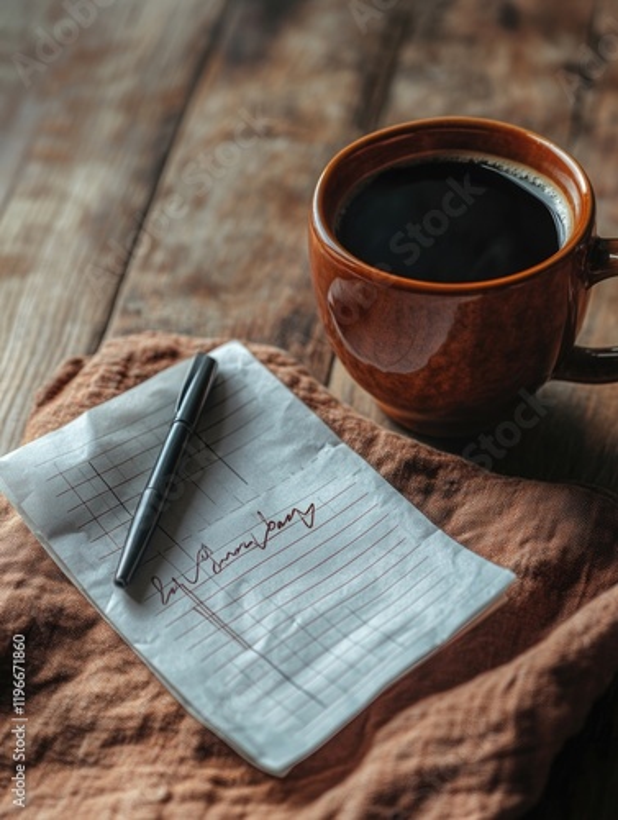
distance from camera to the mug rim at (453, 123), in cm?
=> 58.7 cm
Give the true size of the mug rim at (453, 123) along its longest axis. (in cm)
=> 9.3 cm
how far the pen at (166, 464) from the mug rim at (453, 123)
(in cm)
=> 15.9 cm
